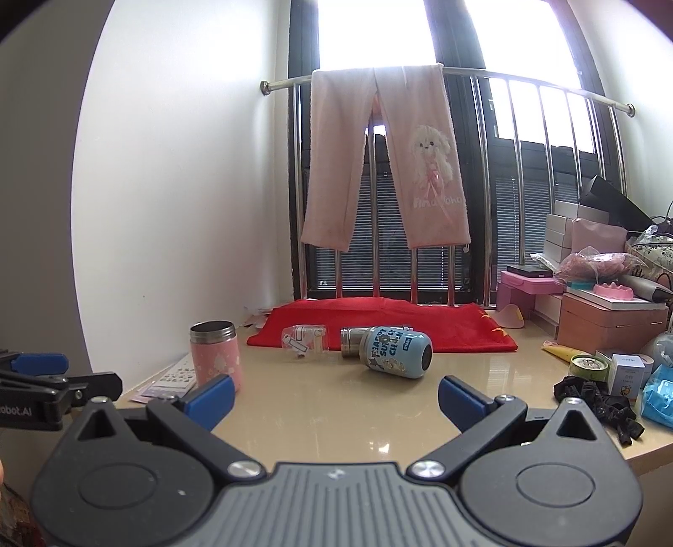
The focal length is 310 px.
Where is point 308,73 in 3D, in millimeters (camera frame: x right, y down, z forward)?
(-128, -978, 1069)

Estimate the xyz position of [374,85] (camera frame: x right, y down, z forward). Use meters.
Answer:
(0.125, -0.754, 0.887)

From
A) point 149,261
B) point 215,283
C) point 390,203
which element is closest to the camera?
point 149,261

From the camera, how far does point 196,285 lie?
0.732m

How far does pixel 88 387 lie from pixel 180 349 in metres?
0.581

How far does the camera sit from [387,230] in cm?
109.3

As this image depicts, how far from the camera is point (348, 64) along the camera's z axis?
1037 millimetres

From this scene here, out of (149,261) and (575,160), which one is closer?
(149,261)

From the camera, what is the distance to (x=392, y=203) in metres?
1.060

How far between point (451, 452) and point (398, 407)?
419 mm

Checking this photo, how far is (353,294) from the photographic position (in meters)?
1.167

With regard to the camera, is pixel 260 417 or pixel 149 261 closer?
pixel 260 417

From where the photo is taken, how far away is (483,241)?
1009 mm

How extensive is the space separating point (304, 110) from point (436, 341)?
3.130ft

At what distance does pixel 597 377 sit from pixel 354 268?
88.9 cm

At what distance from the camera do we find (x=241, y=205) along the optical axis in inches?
37.03

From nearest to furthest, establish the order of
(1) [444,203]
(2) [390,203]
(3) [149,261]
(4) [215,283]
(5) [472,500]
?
(5) [472,500] < (3) [149,261] < (4) [215,283] < (1) [444,203] < (2) [390,203]

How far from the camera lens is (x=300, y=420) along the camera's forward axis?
431 mm

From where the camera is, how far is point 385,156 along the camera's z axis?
102.5 centimetres

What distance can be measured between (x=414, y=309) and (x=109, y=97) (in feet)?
3.130

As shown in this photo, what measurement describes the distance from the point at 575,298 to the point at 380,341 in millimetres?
463

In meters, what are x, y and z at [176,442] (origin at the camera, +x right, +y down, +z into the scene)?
(-0.041, 0.035, 0.066)

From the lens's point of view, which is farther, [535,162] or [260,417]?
[535,162]
